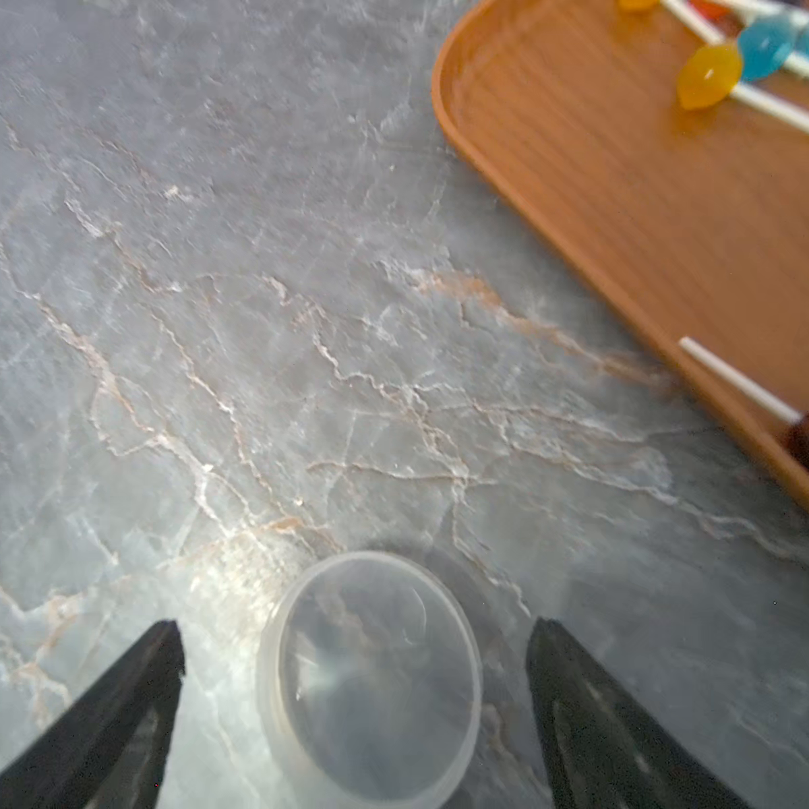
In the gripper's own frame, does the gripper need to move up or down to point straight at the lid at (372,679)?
Down
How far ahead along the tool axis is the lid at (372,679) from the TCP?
0.012 meters
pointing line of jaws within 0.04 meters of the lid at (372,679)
Yes
